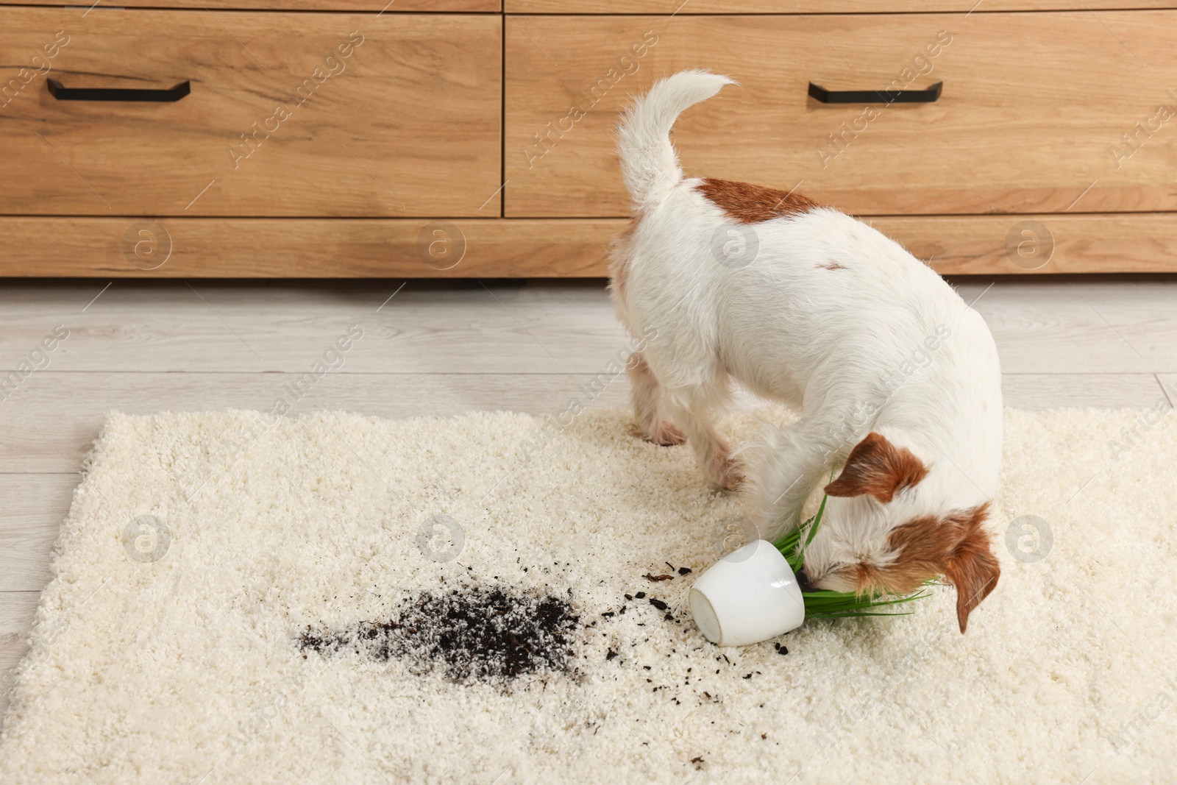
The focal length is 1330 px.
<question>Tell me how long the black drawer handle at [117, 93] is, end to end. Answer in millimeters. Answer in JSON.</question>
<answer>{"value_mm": 148}</answer>
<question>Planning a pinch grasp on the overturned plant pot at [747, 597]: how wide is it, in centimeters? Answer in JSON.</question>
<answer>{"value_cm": 8.7}</answer>
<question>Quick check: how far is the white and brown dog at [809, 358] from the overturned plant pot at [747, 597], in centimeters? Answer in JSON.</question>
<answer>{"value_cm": 20.2}</answer>
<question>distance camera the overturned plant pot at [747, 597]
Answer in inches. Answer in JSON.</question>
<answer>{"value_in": 41.4}</answer>
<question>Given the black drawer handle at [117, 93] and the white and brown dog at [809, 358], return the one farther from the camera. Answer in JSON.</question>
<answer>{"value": "black drawer handle"}</answer>
